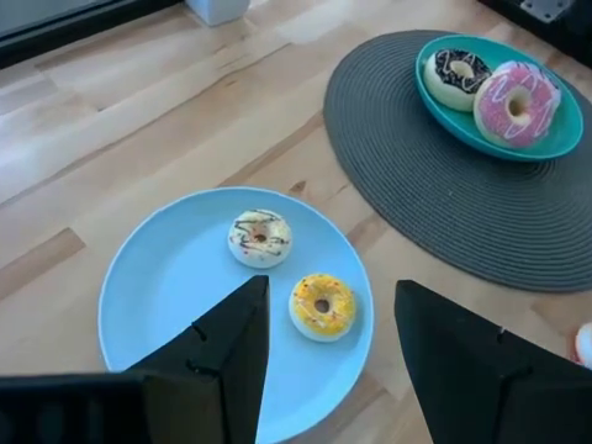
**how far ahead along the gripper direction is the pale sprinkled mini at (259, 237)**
Roughly 191 mm ahead of the tips.

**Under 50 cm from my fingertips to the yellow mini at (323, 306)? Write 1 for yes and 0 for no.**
1

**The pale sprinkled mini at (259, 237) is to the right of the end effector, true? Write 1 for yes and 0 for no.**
0

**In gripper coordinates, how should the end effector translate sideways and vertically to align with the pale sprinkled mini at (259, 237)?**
You'd move 43 mm left and 57 mm down.

